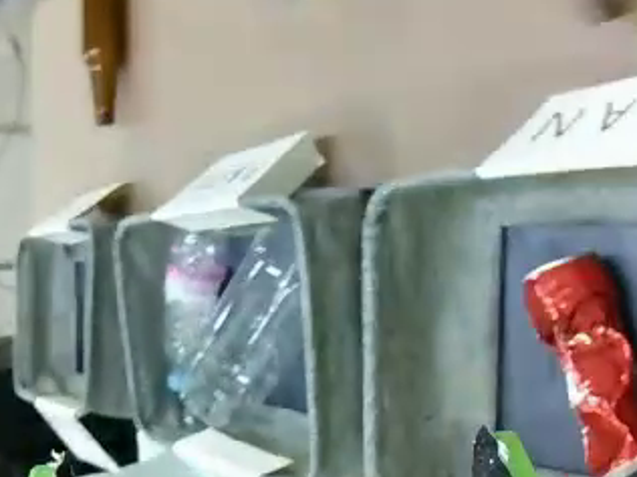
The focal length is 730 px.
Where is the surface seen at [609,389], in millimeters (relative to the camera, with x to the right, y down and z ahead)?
(167, 83, 390)

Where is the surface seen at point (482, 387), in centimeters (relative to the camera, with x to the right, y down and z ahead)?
(11.3, 9.9, 48.5)

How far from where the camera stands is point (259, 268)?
585 mm

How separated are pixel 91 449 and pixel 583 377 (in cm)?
60.4

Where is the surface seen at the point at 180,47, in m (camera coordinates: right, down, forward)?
(-0.149, -0.213, 0.785)

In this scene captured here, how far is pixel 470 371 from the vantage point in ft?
1.598

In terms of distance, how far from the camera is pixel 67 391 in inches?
37.04

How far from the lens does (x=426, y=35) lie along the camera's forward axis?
0.538 m

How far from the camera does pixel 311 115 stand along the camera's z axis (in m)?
0.635

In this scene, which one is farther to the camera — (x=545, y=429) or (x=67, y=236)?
(x=67, y=236)

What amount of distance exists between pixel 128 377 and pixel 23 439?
1.463 m

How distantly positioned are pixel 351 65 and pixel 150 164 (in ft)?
1.094

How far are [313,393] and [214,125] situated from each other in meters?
0.343

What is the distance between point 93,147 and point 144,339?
13.58 inches

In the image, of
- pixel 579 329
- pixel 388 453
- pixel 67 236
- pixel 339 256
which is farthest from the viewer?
pixel 67 236

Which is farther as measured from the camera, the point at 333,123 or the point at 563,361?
the point at 333,123

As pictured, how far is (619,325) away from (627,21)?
7.28 inches

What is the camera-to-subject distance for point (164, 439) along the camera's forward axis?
26.79 inches

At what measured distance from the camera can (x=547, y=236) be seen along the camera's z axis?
461 mm

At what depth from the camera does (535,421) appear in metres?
0.468

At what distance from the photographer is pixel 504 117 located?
490mm

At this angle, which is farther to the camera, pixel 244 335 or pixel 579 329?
pixel 244 335

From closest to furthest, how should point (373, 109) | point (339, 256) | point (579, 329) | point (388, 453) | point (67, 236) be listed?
1. point (579, 329)
2. point (388, 453)
3. point (339, 256)
4. point (373, 109)
5. point (67, 236)
